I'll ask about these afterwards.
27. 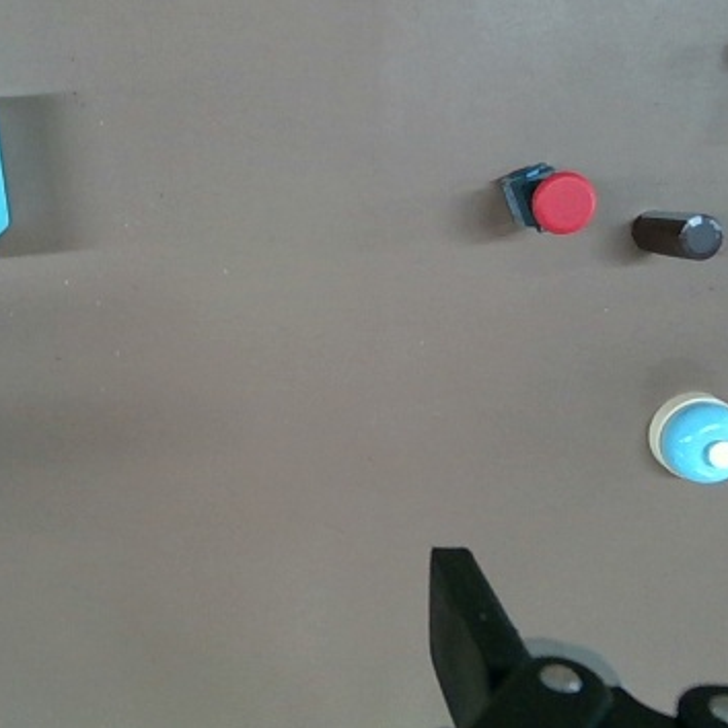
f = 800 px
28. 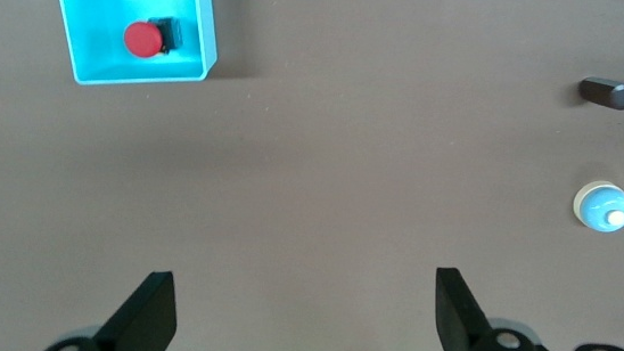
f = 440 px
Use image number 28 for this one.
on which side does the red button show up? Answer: Left
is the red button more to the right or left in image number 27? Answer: Right
